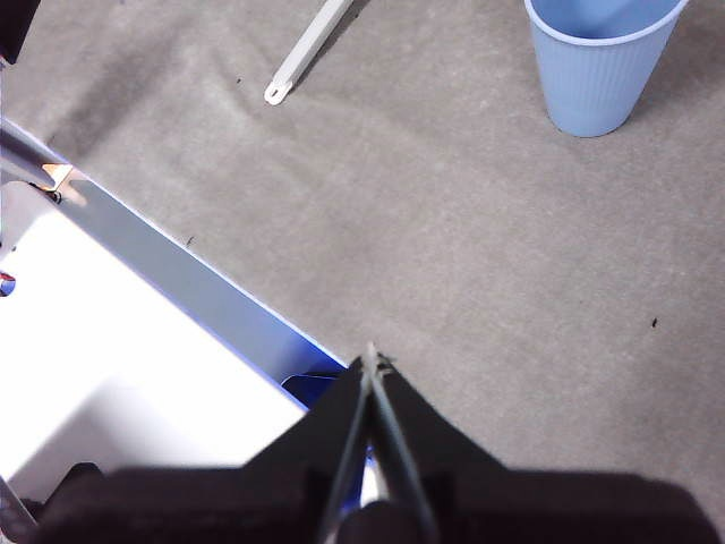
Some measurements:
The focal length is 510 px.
Q1. Between the cup located at column 599, row 61 and the surface at column 630, row 116, which is further from where the shot was taken?
A1. the surface at column 630, row 116

Q2. distance from camera to the surface at column 590, row 139?
A2. 14.1 inches

Q3. How far is the surface at column 610, row 22 from where the picture was taken?
A3. 11.3 inches

Q4. Quick one: how much further out is the surface at column 57, row 283 than the surface at column 518, row 112?
A4. 2.8 inches

